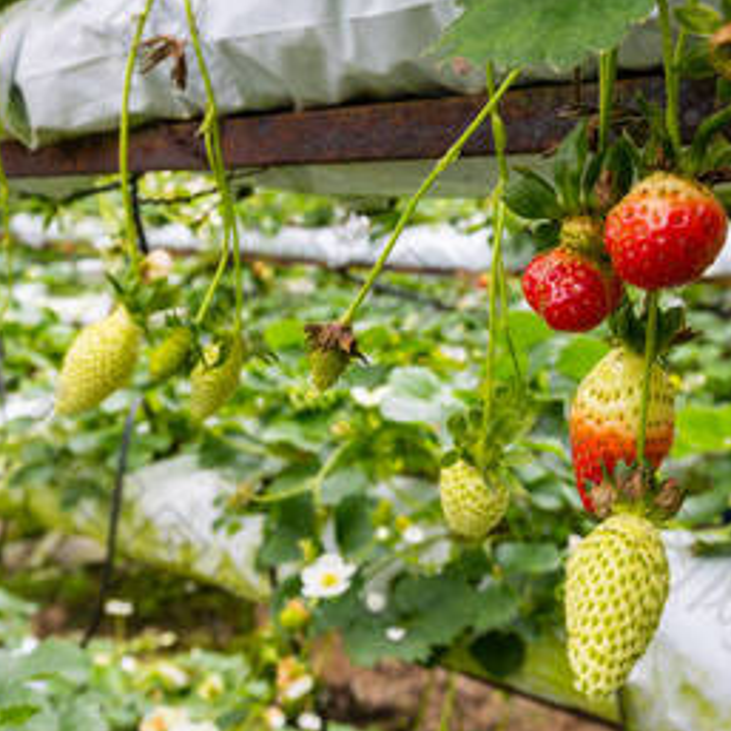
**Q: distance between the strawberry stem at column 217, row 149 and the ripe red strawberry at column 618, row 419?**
177 mm.

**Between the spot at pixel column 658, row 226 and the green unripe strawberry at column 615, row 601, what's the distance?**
84 mm.

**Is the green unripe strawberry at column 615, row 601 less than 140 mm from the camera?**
No.

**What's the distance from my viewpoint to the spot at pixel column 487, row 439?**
292 mm.

